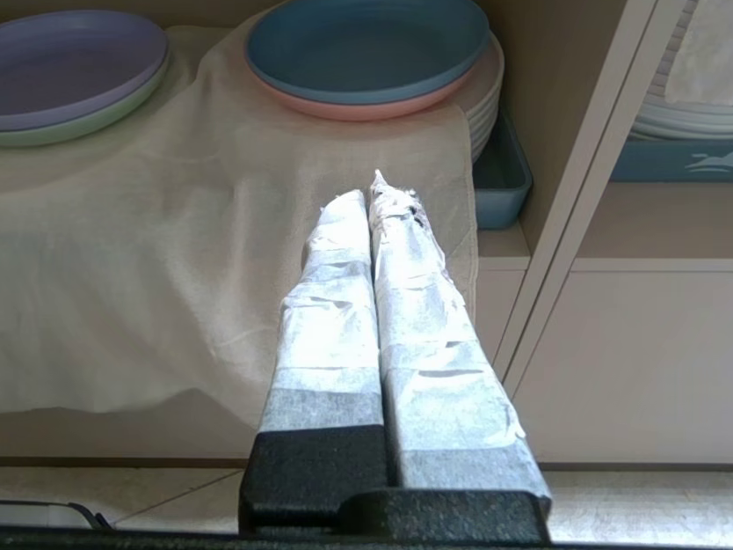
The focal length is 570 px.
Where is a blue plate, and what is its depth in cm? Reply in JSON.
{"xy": [367, 42], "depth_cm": 50.1}
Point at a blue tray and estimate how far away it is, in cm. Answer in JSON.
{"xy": [500, 170], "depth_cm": 45.6}
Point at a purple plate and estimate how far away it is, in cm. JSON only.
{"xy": [47, 67], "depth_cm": 49.5}
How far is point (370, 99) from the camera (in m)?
0.391
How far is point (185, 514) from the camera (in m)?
0.666
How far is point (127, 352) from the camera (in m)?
0.463
